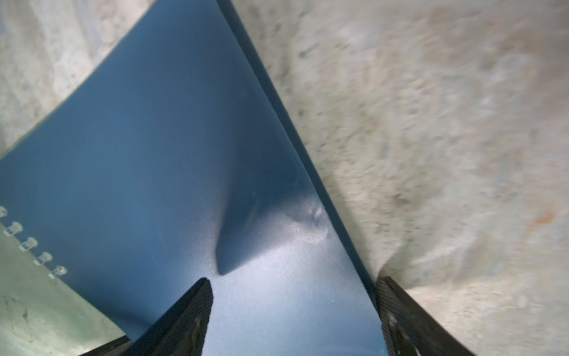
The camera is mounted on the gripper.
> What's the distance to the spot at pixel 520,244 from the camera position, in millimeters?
I'd say 80 mm.
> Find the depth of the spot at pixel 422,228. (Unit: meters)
About 0.084 m.
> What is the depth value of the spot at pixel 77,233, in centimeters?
It's 11.3 cm away.
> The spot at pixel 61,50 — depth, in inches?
Around 3.2 in.
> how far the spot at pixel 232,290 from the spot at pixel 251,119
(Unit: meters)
It comes to 0.087 m.
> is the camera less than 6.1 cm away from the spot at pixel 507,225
Nope
